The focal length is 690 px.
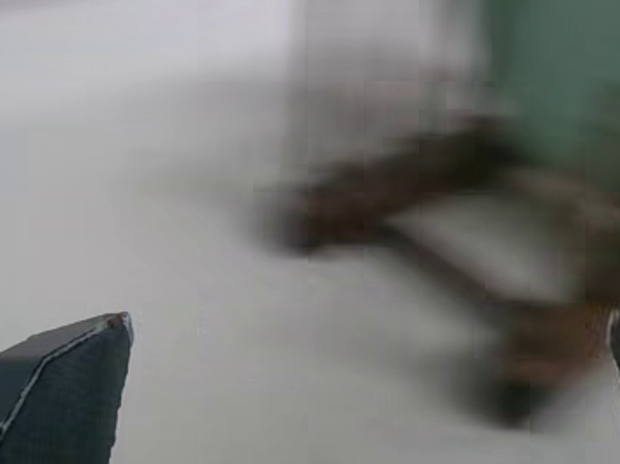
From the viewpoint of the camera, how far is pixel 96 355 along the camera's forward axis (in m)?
0.089

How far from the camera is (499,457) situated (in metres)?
0.176

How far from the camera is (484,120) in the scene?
0.981 feet

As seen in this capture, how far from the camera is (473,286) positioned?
0.790ft

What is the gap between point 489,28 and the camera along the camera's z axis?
267 millimetres

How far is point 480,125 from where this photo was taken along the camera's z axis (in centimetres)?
29.8

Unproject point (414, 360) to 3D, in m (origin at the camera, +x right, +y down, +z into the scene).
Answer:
(0.032, 0.040, 0.209)

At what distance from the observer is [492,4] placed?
0.260 meters

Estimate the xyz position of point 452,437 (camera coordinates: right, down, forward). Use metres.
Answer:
(0.039, 0.056, 0.184)

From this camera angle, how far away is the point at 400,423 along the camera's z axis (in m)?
0.187

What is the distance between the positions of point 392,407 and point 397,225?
0.091 meters

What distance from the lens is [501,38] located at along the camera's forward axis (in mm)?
263

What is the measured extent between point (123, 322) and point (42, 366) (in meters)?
0.027

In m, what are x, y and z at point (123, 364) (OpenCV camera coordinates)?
(-0.027, 0.020, 0.100)
